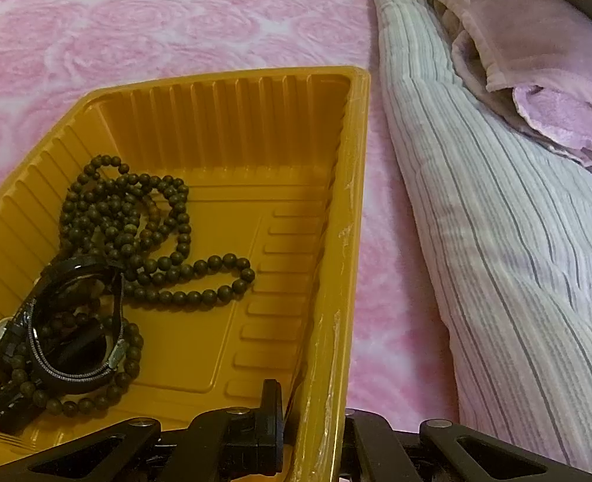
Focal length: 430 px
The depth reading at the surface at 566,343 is 194 mm.
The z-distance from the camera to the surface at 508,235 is 258 mm.
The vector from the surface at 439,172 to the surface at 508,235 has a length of 91 mm.
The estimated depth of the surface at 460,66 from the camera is 457 mm.
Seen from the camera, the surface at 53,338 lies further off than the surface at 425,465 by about 110 mm.
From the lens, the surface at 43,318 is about 190 mm away.
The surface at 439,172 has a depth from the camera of 332 mm.
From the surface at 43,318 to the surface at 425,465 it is 189 mm.
